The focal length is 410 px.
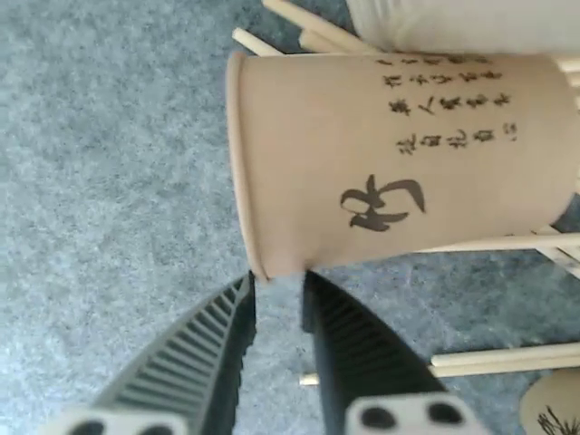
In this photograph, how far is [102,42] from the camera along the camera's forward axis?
15.5cm

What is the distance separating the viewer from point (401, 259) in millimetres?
185

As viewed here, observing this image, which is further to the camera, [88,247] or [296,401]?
[296,401]

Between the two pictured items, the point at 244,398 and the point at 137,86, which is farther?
the point at 244,398

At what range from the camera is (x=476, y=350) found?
7.95 inches

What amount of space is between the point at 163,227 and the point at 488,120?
13.3 centimetres

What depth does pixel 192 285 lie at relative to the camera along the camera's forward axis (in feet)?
0.63

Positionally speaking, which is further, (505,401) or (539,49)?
(505,401)

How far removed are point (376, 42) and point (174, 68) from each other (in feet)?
0.25

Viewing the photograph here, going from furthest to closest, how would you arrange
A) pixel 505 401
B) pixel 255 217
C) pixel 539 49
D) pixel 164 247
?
1. pixel 505 401
2. pixel 164 247
3. pixel 539 49
4. pixel 255 217

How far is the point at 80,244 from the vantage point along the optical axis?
0.18 m

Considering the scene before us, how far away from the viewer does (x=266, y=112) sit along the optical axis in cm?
11.2

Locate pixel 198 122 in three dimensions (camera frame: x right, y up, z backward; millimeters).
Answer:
(-36, 38, -165)

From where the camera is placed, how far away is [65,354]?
0.677ft

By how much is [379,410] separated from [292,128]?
2.82 inches

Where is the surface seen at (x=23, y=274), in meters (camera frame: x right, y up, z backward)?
(-0.123, -0.026, -0.191)

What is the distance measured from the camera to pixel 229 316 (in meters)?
0.11

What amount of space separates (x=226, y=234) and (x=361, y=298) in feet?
0.23

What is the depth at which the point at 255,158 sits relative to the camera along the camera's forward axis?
0.368ft

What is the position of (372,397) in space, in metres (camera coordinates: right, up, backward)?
(0.016, -0.035, -0.080)

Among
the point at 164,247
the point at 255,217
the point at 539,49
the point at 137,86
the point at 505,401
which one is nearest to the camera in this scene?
the point at 255,217

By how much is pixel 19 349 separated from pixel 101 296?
0.184 feet

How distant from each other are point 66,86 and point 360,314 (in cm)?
14.0
